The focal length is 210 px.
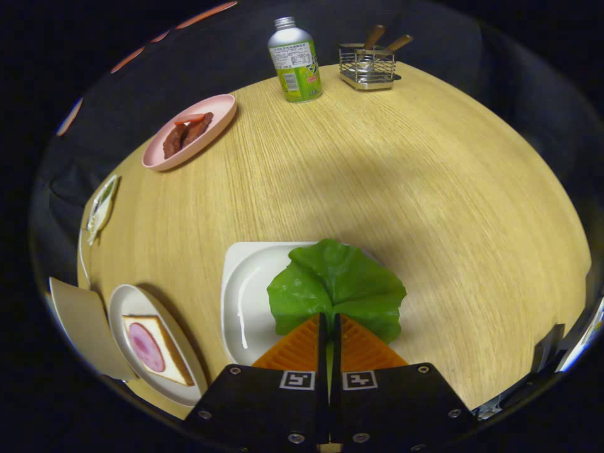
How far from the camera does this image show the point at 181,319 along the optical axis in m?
0.19

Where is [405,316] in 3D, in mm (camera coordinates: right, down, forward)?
(83, 86, 140)

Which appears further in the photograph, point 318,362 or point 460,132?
point 460,132

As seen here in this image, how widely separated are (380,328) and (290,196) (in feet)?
0.53

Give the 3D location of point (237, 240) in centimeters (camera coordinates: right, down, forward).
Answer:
(-6.7, 1.6, 20.5)

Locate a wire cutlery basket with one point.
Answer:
[367, 65]

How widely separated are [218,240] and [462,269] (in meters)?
0.25

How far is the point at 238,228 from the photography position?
21.1cm

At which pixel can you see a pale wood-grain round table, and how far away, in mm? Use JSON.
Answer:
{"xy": [439, 189], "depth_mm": 175}

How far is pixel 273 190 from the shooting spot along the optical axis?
0.22 m

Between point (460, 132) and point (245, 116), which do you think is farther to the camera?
point (245, 116)

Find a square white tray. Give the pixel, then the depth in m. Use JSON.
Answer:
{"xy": [244, 296], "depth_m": 0.178}

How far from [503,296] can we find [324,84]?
45.9cm

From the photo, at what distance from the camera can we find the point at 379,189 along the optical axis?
19.0cm

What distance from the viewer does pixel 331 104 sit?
0.871 feet

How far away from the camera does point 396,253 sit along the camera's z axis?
0.16 meters

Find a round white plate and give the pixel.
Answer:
(133, 302)

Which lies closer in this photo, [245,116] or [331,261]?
[331,261]

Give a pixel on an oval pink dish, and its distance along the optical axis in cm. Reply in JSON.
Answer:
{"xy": [219, 123], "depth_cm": 27.1}

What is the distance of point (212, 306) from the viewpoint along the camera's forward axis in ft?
0.61

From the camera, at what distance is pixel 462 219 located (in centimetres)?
15.7

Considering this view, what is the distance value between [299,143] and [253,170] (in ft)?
0.22

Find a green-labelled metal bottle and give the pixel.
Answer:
(296, 61)
